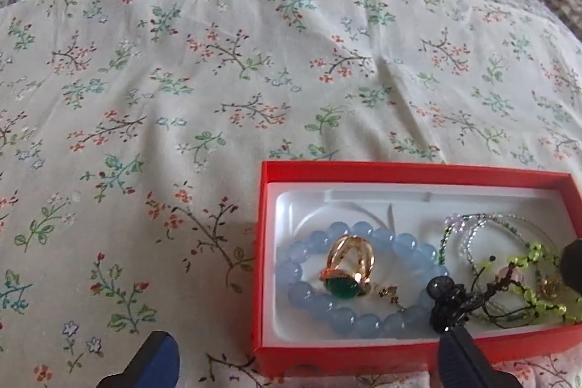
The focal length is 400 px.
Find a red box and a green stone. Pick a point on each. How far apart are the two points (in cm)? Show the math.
Red box: pixel (293, 361), depth ≈ 15.6 cm
Green stone: pixel (344, 288), depth ≈ 16.8 cm
Gap across the image ≈ 3.6 cm
Depth gap = 16.8 - 15.6 = 1.2 cm
Distance = √(gap across the image² + depth gap²) = √(3.6² + 1.2²) = 3.8 cm
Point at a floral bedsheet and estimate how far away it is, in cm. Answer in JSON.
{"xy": [70, 165], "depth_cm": 23.5}
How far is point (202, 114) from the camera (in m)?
0.288
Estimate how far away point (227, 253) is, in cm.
21.8
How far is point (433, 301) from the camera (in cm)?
16.8
